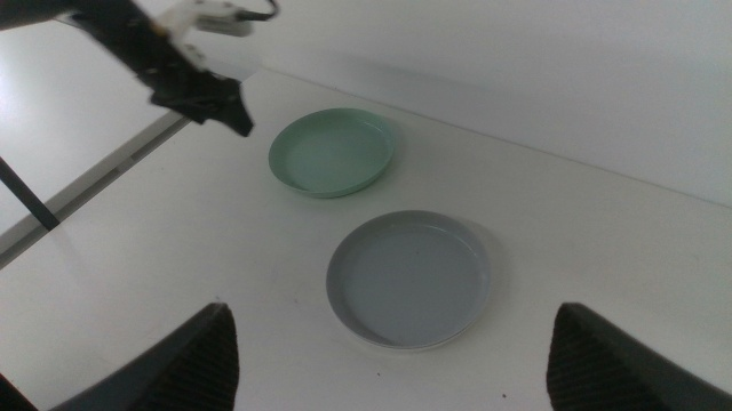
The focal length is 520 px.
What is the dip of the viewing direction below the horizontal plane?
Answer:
46 deg.
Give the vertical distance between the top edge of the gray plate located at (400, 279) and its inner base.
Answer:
0.5 in.
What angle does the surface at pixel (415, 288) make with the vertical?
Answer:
89 deg.
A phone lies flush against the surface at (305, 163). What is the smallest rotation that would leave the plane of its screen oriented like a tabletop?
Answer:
1 deg.
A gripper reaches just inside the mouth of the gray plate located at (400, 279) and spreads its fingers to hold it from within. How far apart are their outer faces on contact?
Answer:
6.7 in.
